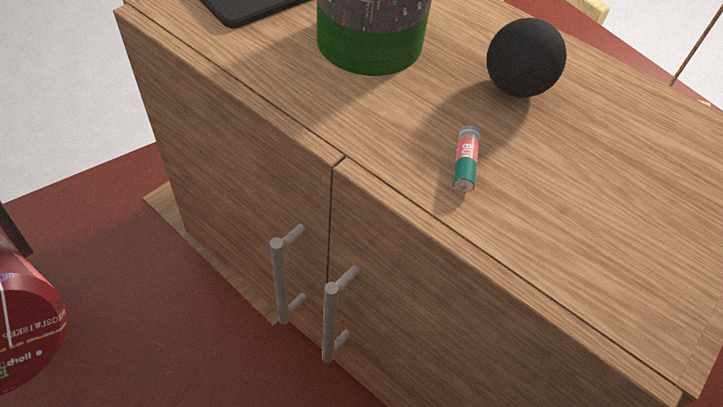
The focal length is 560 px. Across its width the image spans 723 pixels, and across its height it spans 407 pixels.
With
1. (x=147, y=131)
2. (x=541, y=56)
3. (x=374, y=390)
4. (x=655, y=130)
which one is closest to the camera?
(x=541, y=56)

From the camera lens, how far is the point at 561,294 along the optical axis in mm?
333

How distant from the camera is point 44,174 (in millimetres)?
1745

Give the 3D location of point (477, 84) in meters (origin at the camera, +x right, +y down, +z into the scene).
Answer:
(0.091, -0.094, 0.438)

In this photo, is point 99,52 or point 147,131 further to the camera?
point 99,52

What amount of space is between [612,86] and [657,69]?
666mm

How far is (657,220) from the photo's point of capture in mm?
371

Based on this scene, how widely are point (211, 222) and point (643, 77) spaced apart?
1.501ft

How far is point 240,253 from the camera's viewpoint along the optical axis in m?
0.634

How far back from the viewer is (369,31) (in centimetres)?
40.3

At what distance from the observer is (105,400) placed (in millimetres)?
602

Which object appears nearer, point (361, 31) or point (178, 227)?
point (361, 31)

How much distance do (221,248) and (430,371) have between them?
1.019ft

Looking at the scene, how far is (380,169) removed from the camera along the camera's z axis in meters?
0.380

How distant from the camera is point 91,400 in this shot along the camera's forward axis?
602 millimetres

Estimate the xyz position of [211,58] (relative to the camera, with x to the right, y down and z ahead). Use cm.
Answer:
(-11.7, -11.3, 43.4)

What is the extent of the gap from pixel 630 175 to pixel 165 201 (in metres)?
0.584
